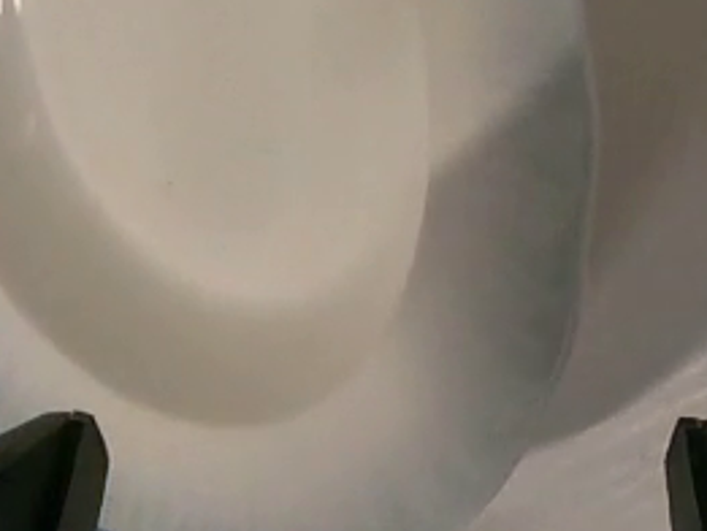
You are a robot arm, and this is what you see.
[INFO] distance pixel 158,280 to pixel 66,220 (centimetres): 3
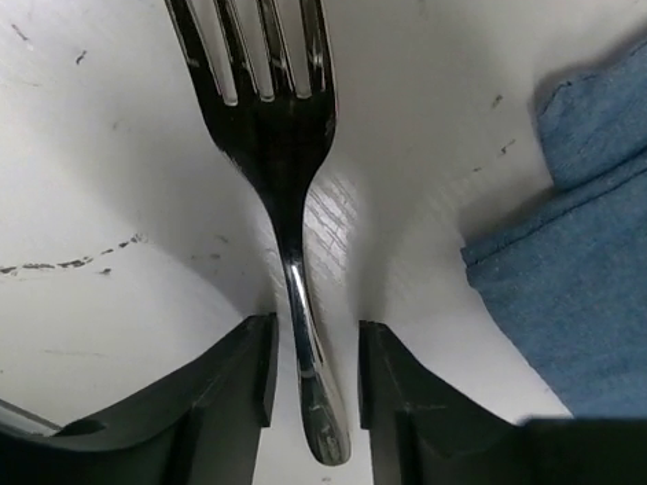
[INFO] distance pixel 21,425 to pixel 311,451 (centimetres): 10
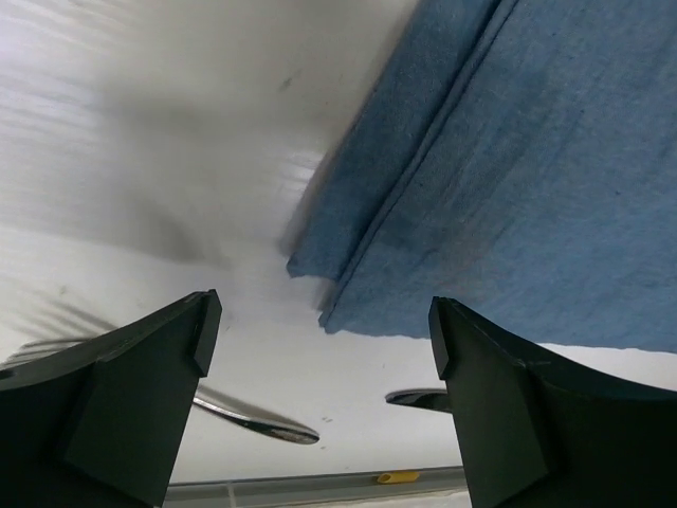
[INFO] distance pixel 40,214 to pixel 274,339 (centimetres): 11
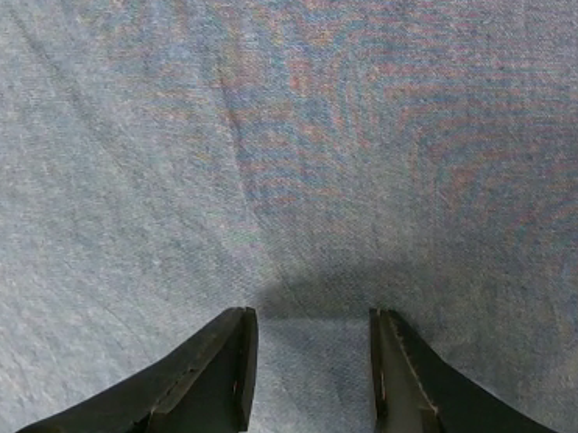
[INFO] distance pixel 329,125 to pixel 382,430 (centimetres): 7
